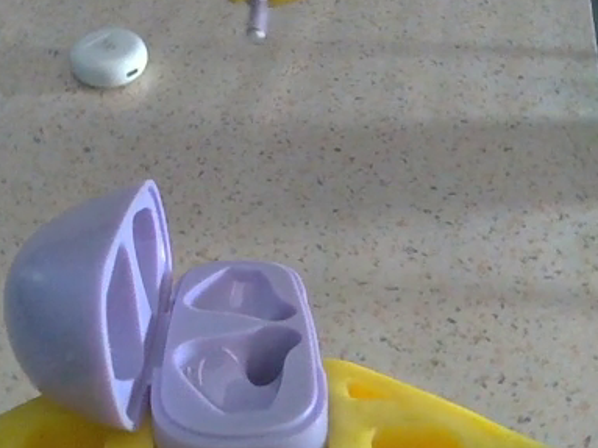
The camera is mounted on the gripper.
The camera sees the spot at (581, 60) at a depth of 43.3 cm.
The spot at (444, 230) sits 32.3 cm from the camera.
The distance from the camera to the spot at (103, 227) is 7.3 cm.
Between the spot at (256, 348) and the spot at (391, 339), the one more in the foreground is the spot at (256, 348).
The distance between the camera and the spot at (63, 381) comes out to 6.2 cm.
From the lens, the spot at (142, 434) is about 6.6 cm away.
